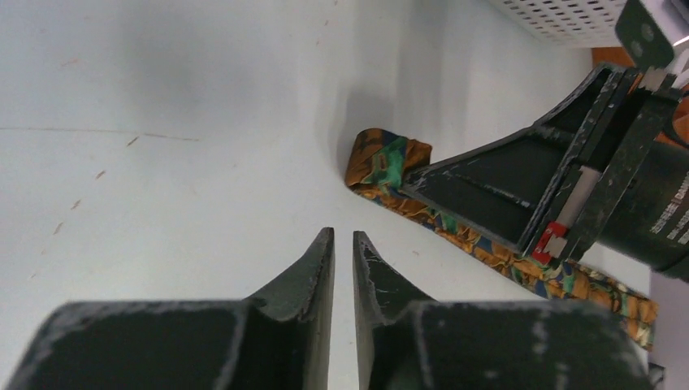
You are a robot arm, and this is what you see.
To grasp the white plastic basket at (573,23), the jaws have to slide right.
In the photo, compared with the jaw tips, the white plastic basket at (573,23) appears higher.
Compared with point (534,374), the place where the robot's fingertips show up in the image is higher.
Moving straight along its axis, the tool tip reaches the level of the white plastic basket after 218 millimetres.
